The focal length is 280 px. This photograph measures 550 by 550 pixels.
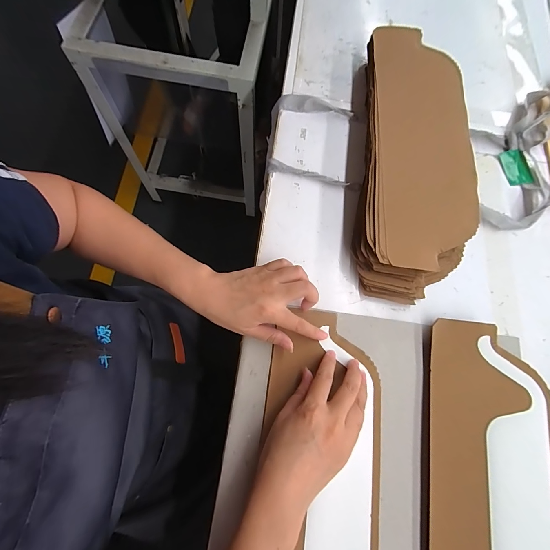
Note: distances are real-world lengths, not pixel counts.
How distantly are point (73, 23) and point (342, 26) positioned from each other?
0.58 meters

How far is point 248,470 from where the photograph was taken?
0.31m

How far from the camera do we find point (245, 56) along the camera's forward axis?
2.105 feet

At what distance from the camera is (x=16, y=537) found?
7.49 inches

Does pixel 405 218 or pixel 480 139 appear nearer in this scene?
pixel 405 218

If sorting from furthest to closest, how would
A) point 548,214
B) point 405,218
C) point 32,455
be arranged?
point 548,214 → point 405,218 → point 32,455

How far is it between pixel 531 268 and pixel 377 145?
287 millimetres

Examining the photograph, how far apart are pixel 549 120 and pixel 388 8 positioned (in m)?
0.37

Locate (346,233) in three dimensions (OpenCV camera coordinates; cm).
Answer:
(10.3, -5.9, 40.5)

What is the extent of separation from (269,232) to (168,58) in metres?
0.52

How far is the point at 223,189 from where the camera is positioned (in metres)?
1.07

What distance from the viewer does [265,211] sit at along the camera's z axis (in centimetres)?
40.5

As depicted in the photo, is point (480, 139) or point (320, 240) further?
point (480, 139)

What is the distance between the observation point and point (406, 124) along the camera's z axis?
1.380 ft

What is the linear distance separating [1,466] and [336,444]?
0.26 meters

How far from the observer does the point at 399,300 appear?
380 millimetres

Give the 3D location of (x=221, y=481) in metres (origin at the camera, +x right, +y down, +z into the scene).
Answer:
(-0.058, 0.222, 0.304)

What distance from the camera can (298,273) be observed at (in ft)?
1.10

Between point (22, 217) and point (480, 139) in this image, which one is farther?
point (480, 139)

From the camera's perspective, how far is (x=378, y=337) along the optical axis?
36.9 cm

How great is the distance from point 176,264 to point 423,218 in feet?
1.07

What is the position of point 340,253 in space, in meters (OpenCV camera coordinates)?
(0.093, -0.030, 0.399)

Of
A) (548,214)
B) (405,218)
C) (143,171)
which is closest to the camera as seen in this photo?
(405,218)
